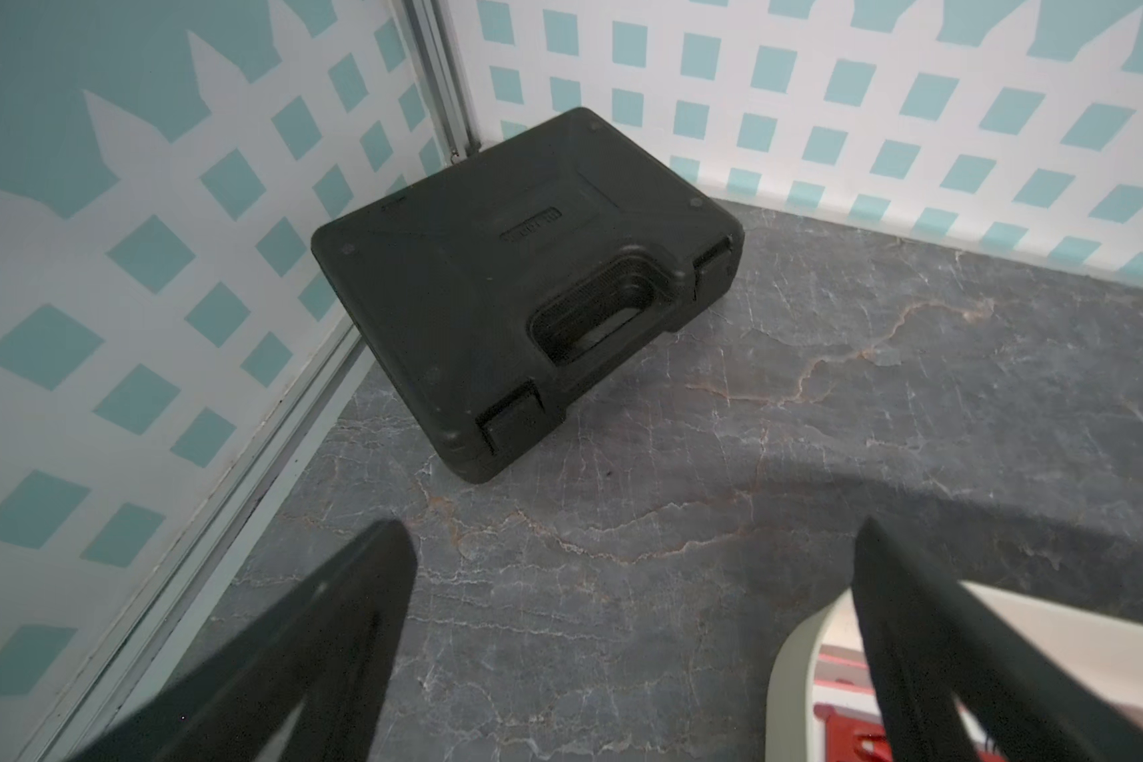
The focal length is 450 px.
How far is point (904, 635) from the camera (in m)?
0.077
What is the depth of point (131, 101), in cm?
21.4
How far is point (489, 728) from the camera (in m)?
0.208
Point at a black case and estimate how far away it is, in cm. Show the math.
Location: (520, 277)
Edge pixels: (382, 368), (677, 176)
Apparent size = √((677 − 382)² + (368 − 176)²) = 352 px
Actual size ≈ 23.3 cm
Depth = focal length × actual size ÷ apparent size = 450 × 23.3 ÷ 352 = 29.8 cm
